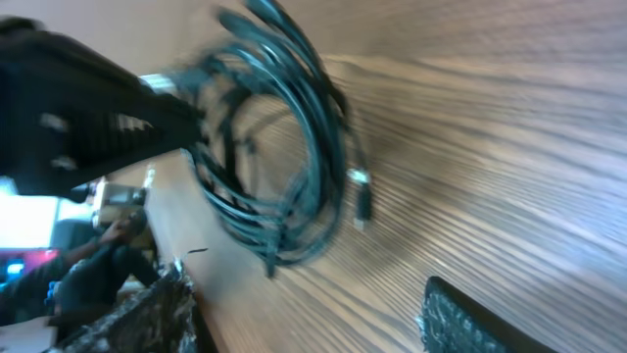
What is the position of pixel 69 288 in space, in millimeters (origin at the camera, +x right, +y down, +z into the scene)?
(-1114, 525, 1449)

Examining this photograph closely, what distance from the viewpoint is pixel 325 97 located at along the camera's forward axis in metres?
0.15

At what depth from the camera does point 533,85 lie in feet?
0.51

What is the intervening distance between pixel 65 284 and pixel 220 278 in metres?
1.51

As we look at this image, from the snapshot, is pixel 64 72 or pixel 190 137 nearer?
pixel 64 72

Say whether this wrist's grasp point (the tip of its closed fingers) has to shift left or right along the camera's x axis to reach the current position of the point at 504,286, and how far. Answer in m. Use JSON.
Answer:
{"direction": "right", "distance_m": 0.095}

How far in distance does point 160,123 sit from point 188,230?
433 mm

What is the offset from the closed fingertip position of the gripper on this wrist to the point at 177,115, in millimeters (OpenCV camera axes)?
(-67, -65, 66)

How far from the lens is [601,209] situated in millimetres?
131

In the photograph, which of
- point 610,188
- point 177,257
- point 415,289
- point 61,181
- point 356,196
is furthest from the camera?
point 177,257

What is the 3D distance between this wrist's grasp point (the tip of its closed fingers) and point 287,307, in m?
0.22

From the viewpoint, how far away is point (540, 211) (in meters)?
0.15

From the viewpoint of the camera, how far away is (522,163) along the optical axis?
15.6cm

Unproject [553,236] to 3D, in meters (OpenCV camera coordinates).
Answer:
(0.109, 0.028, 0.142)

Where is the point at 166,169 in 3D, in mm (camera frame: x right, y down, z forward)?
(-340, -13, 743)

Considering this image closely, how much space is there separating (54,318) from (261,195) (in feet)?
0.84

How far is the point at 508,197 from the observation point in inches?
6.24

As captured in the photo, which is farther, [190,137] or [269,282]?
[269,282]

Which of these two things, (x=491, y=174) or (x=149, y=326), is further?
(x=491, y=174)

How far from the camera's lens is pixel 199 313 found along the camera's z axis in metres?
0.45

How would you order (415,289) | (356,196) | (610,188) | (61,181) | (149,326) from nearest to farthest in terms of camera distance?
(149,326) → (610,188) → (61,181) → (415,289) → (356,196)

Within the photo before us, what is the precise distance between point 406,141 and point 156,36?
31.22 inches

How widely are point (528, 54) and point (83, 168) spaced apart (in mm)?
229

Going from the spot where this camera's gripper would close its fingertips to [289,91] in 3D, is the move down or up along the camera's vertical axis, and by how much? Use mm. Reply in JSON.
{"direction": "up", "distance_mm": 73}

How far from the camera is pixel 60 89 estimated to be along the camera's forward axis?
131 mm

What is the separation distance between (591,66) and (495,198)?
7.1cm

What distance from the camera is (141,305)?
7.1cm
